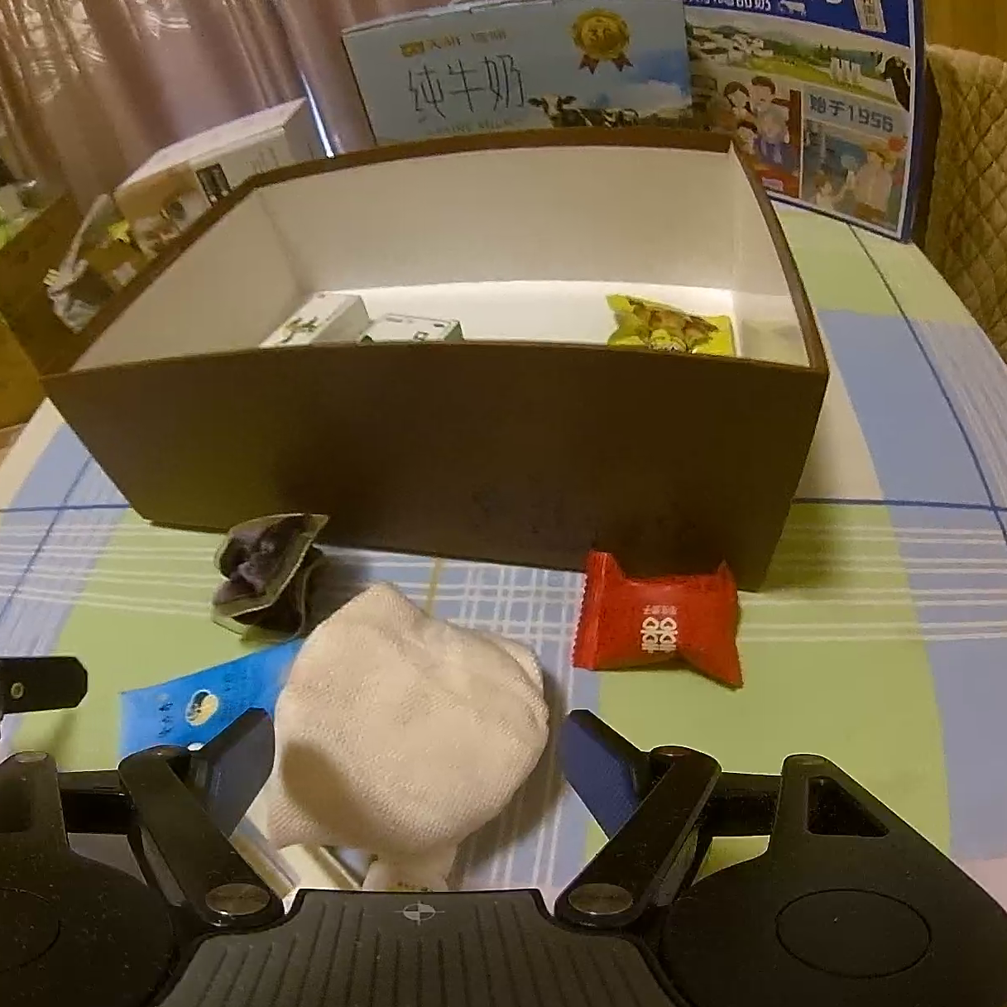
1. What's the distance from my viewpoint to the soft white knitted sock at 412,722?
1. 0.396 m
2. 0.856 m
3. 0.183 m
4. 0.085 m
3. 0.183 m
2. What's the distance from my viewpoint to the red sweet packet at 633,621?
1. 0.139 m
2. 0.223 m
2. 0.223 m
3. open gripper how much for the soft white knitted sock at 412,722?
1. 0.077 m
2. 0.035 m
1. 0.077 m
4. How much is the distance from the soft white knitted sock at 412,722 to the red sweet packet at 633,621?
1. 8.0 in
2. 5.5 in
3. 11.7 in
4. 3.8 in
4. 3.8 in
